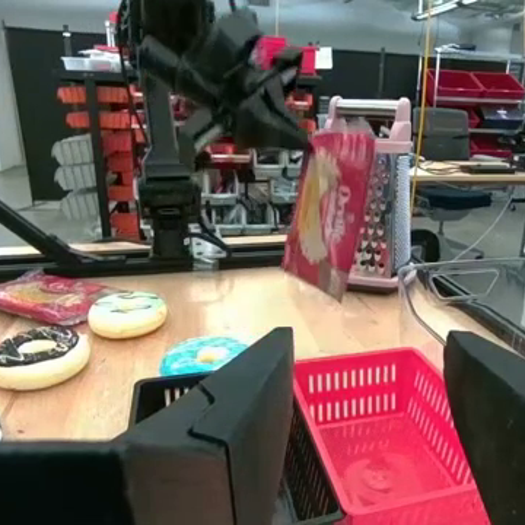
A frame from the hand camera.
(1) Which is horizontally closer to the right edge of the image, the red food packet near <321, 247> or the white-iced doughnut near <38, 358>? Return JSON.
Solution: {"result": "the red food packet"}
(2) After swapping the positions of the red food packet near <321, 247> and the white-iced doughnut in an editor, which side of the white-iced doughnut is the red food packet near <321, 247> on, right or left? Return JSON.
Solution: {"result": "left"}
